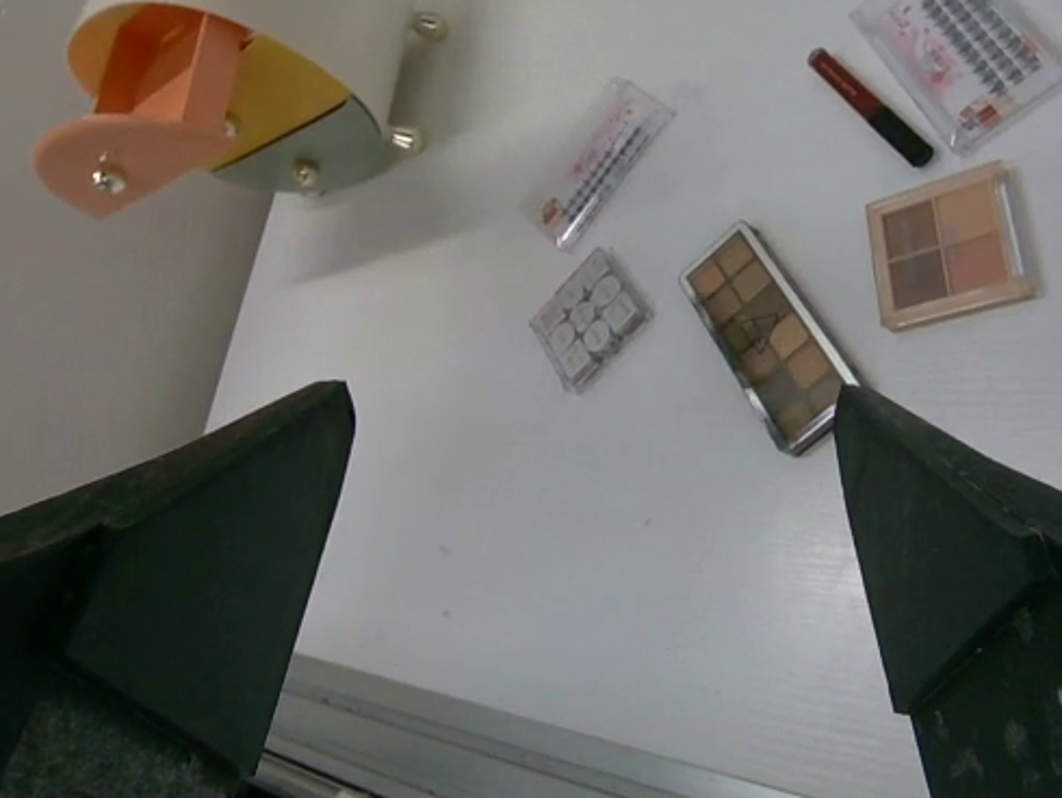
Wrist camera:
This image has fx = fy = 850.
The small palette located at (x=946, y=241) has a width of 67 mm.
